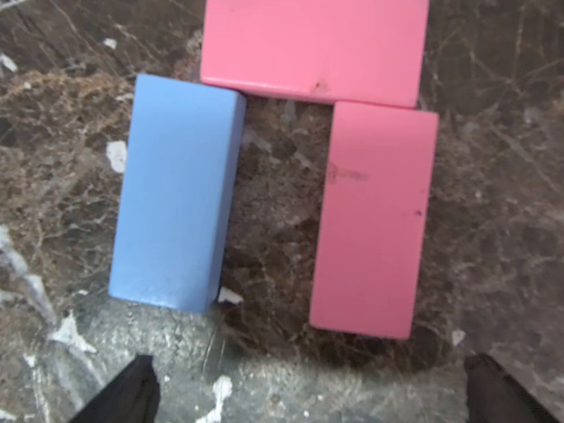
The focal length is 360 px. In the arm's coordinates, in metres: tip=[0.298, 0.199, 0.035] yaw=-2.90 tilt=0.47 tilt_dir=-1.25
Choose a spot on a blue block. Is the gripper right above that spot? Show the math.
Blue block: pixel (177, 193)
Spot straight below the gripper: (314, 338)
Offset right in the picture ≈ -0.038 m
Offset up in the picture ≈ 0.044 m
Picture right, in the arm's axes = (cos(yaw), sin(yaw)) = (cos(-2.90), sin(-2.90)) = (-0.971, -0.239)
Picture up, in the arm's axes = (-sin(yaw), cos(yaw)) = (0.239, -0.971)
Move = offset right * picture right + offset up * picture up = -0.038 * (-0.971, -0.239) + 0.044 * (0.239, -0.971) = (0.047, -0.034) m
Target = tip + move = (0.298, 0.199) + (0.047, -0.034) = (0.345, 0.165) m
Length of the move = sqrt(0.047^2 + (-0.034)^2) = 0.058 m
Lined up (within 0.02 m)? 0.058 >= 0.02, so no
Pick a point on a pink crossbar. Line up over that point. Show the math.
Pink crossbar: pixel (314, 37)
Spot straight below the gripper: (314, 338)
Offset right in the picture ≈ -0.001 m
Offset up in the picture ≈ 0.085 m
Picture right, in the arm's axes = (cos(yaw), sin(yaw)) = (cos(-2.90), sin(-2.90)) = (-0.971, -0.239)
Picture up, in the arm's axes = (-sin(yaw), cos(yaw)) = (0.239, -0.971)
Move = offset right * picture right + offset up * picture up = -0.001 * (-0.971, -0.239) + 0.085 * (0.239, -0.971) = (0.021, -0.082) m
Target = tip + move = (0.298, 0.199) + (0.021, -0.082) = (0.319, 0.117) m
Length of the move = sqrt(0.021^2 + (-0.082)^2) = 0.085 m
Lined up before moving (within 0.02 m)? 0.085 >= 0.02, so no
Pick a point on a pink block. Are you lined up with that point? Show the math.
Pink block: pixel (373, 221)
Spot straight below the gripper: (314, 338)
Offset right in the picture ≈ 0.016 m
Offset up in the picture ≈ 0.037 m
Picture right, in the arm's axes = (cos(yaw), sin(yaw)) = (cos(-2.90), sin(-2.90)) = (-0.971, -0.239)
Picture up, in the arm's axes = (-sin(yaw), cos(yaw)) = (0.239, -0.971)
Move = offset right * picture right + offset up * picture up = 0.016 * (-0.971, -0.239) + 0.037 * (0.239, -0.971) = (-0.007, -0.040) m
Target = tip + move = (0.298, 0.199) + (-0.007, -0.040) = (0.291, 0.159) m
Length of the move = sqrt((-0.007)^2 + (-0.040)^2) = 0.041 m
Lined up (within 0.02 m)? 0.041 >= 0.02, so no
